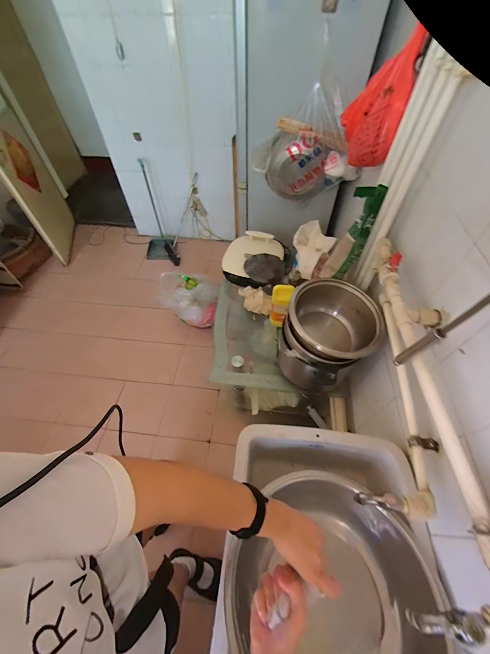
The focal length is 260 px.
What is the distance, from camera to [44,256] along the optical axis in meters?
1.957

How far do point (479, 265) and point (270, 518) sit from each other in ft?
1.866

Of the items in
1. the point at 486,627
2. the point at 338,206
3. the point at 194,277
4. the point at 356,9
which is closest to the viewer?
the point at 486,627

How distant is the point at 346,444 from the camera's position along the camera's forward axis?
0.645 m

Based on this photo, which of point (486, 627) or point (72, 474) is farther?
point (486, 627)

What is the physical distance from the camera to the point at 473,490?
15.08 inches

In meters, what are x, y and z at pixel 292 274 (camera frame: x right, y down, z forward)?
(0.197, -0.219, 1.082)

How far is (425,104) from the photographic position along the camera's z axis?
60.2 cm

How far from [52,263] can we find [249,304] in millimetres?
1757

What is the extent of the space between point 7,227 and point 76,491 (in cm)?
225.9

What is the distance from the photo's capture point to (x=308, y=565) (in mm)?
391

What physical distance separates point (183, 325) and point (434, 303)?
4.418 feet

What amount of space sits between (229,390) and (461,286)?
1165 millimetres

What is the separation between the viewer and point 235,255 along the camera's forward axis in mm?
1254

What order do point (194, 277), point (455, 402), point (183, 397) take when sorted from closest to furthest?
point (455, 402), point (183, 397), point (194, 277)

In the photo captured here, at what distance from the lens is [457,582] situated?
463mm

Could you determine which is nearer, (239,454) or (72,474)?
(72,474)

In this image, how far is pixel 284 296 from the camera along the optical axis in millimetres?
998

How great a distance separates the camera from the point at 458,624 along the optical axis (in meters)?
0.294

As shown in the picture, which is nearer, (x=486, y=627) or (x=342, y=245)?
(x=486, y=627)

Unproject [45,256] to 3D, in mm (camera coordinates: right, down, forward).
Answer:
(-1501, -531, 1957)

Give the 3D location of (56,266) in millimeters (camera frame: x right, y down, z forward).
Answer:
(-1473, -472, 2026)

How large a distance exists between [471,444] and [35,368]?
200.0 centimetres
